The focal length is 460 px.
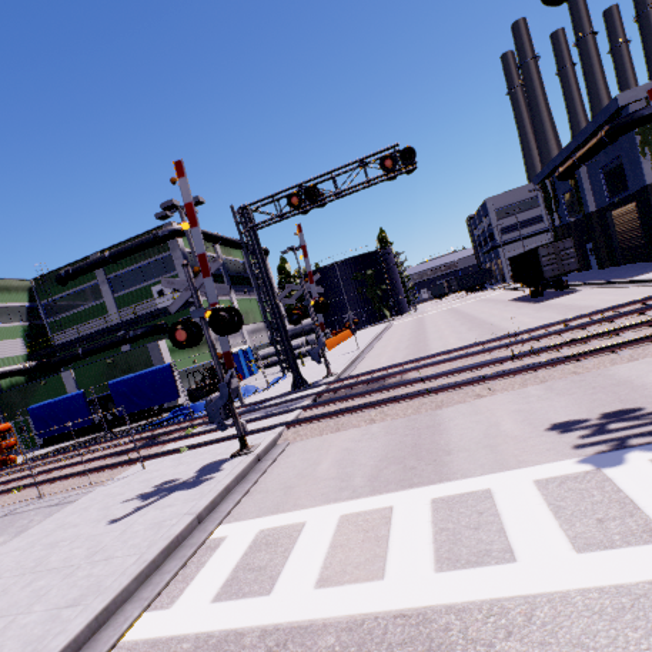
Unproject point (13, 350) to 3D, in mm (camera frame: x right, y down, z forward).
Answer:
(-27717, 2258, 38896)

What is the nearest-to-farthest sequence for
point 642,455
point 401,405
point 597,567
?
point 597,567 → point 642,455 → point 401,405

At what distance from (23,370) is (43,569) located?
121ft

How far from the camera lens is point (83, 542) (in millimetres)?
8109

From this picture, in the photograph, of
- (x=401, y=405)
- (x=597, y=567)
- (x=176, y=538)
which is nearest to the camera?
(x=597, y=567)

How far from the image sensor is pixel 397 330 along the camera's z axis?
155ft

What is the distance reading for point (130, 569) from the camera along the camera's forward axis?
6241 mm

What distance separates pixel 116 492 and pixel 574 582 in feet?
35.6

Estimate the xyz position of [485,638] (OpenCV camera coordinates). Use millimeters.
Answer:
(1332, 2628, 3654)

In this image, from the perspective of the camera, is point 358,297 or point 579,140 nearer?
point 579,140

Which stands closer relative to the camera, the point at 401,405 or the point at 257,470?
the point at 257,470

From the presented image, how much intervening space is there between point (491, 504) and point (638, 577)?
2.07 m

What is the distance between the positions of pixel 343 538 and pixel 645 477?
150 inches

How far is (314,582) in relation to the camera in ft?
16.9

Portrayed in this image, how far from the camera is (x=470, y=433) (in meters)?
9.00

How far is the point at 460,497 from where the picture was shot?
20.9 ft

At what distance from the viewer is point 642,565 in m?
4.06

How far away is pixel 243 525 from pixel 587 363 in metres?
9.08

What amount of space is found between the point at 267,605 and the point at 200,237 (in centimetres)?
890

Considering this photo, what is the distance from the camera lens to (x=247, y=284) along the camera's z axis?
178ft

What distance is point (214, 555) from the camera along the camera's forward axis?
21.7ft

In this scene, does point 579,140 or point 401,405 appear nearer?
point 401,405

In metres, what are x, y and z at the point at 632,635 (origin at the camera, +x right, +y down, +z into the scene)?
(2.29, 2.34, 3.34)
